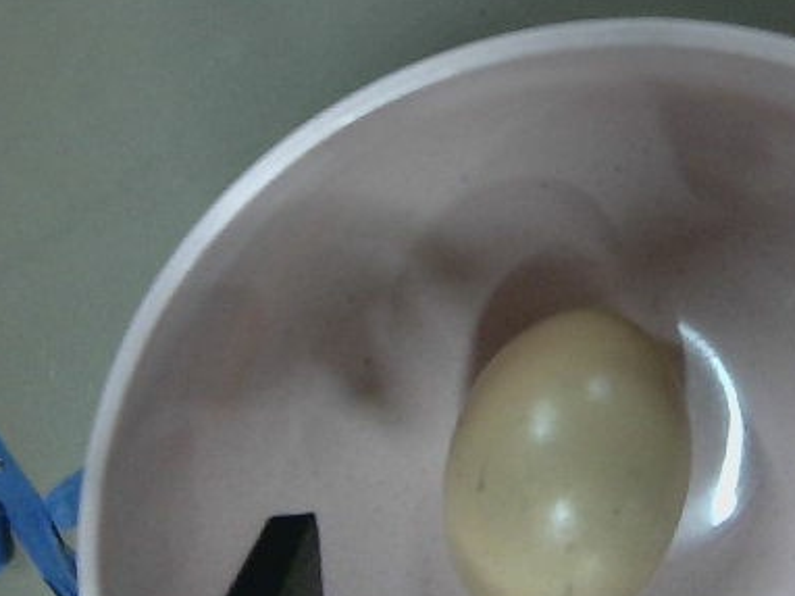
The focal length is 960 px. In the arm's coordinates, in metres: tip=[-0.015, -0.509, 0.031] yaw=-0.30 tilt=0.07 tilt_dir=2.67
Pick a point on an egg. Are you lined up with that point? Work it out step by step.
Egg: at (567, 474)
Spot straight below the gripper: (602, 536)
Error right in the image ≈ -0.006 m
Error up in the image ≈ 0.012 m
Image right, in the arm's axes = (cos(yaw), sin(yaw)) = (cos(-0.30), sin(-0.30)) = (0.955, -0.296)
Image up, in the arm's axes = (-sin(yaw), cos(yaw)) = (0.296, 0.955)
Move = error right × image right + error up × image up = -0.006 × (0.955, -0.296) + 0.012 × (0.296, 0.955) = (-0.002, 0.013) m
Target = tip + move = (-0.015, -0.509) + (-0.002, 0.013) = (-0.017, -0.496) m
Length of the move = √((-0.002)² + 0.013²) = 0.013 m
Lined up (within 0.02 m)? 0.013 < 0.02, so yes
